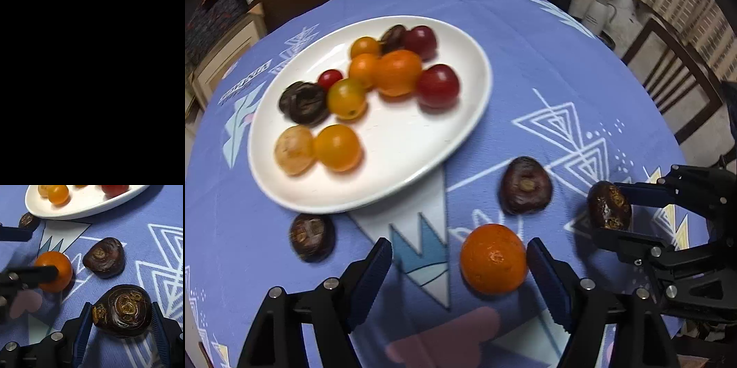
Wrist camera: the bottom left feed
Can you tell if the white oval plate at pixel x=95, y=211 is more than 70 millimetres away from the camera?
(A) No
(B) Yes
(B)
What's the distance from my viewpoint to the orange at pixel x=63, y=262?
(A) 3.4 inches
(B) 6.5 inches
(B)
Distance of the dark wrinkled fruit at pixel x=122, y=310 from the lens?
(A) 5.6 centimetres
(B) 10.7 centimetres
(B)
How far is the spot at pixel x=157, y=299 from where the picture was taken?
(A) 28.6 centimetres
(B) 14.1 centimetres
(B)
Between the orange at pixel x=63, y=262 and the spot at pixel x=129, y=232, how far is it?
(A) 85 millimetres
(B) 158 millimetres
(A)
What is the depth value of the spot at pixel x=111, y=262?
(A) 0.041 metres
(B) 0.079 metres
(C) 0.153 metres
(C)
